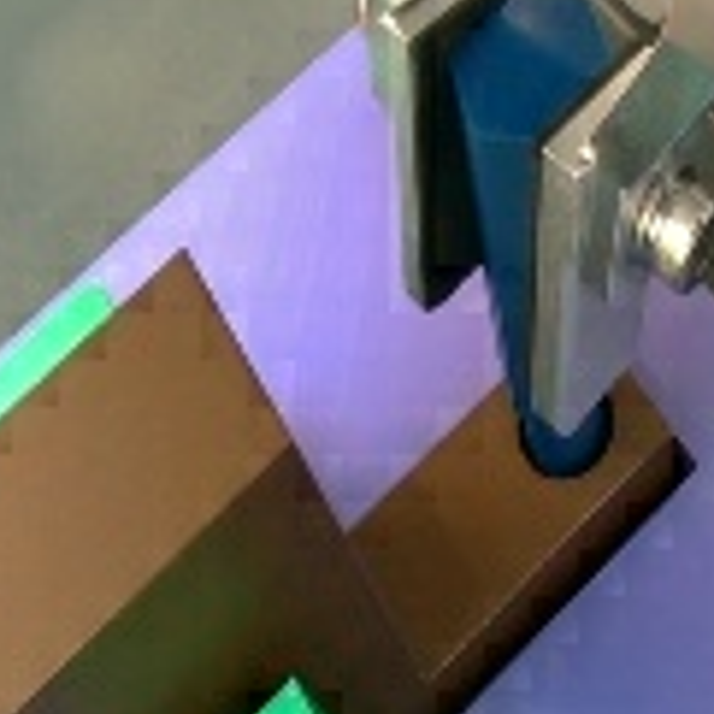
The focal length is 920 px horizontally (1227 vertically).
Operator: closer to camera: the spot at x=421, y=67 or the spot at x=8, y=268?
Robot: The spot at x=421, y=67.
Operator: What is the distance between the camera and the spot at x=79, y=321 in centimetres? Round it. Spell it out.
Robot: Sixteen centimetres.
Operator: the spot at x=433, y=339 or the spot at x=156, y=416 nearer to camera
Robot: The spot at x=156, y=416.
